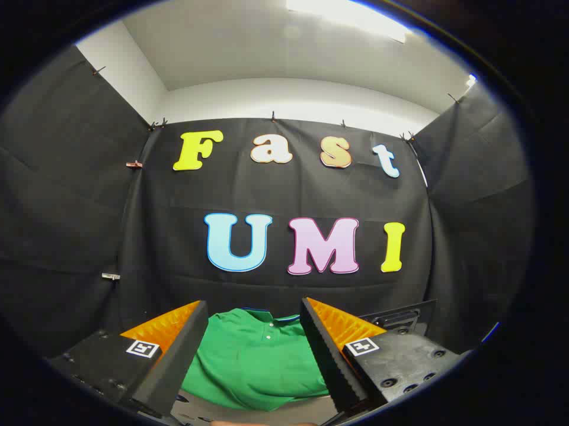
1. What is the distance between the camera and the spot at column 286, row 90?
154.9 centimeters.
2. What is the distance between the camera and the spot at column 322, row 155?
112.4 centimeters.
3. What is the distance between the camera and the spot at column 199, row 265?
85.9 centimeters.
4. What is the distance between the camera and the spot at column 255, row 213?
97.2 centimeters.
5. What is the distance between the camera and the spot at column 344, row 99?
157.4 centimeters.
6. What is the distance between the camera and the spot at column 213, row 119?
116.0 centimeters.
